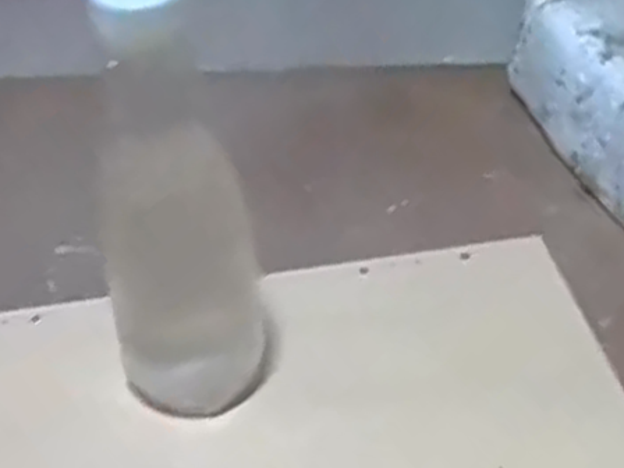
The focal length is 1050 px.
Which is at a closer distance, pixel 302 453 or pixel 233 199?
pixel 233 199

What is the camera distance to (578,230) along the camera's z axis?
0.775m

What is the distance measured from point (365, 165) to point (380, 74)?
0.147 m

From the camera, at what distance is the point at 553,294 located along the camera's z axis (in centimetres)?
63.8

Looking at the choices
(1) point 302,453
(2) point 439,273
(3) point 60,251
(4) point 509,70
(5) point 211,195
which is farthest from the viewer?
(4) point 509,70

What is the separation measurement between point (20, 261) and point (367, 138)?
0.281 metres

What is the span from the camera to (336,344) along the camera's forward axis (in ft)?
2.019

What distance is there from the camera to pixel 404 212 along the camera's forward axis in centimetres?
78.1

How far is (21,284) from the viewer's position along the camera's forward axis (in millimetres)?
749

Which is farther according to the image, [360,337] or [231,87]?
[231,87]

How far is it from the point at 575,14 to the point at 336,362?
0.359 meters

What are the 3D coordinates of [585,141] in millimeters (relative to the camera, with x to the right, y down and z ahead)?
(206, -70, 775)

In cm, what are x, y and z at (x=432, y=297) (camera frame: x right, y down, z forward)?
(7.4, 3.9, 63.9)

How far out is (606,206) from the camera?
784 mm

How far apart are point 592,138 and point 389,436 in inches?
11.84

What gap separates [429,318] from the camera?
24.92 inches

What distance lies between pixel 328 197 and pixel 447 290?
157mm

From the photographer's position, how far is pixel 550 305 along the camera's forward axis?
0.636 metres

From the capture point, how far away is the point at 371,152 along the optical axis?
828 mm

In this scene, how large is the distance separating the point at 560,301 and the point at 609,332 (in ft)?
0.218

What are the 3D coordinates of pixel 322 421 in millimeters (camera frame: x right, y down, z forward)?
(6, 106, 593)

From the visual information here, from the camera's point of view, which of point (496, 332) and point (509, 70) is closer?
point (496, 332)

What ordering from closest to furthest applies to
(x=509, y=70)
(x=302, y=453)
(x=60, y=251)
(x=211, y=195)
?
(x=211, y=195) < (x=302, y=453) < (x=60, y=251) < (x=509, y=70)
